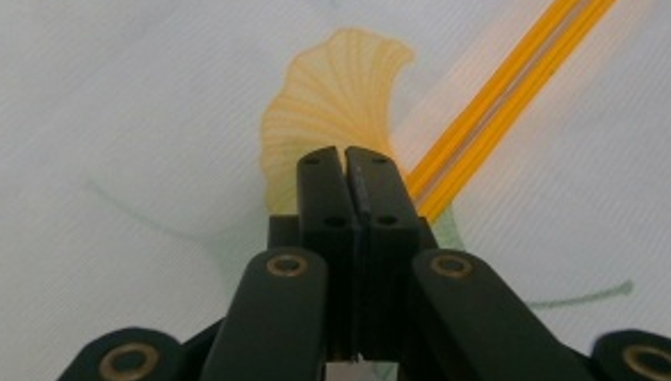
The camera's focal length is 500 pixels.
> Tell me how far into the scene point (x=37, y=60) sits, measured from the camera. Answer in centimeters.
11.5
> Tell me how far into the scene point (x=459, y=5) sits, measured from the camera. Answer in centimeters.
13.1
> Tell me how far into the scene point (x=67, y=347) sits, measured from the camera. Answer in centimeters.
9.9
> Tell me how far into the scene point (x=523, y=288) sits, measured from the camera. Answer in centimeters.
11.2
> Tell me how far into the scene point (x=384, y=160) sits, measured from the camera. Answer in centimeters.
9.5
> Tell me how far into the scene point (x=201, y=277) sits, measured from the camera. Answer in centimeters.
10.6
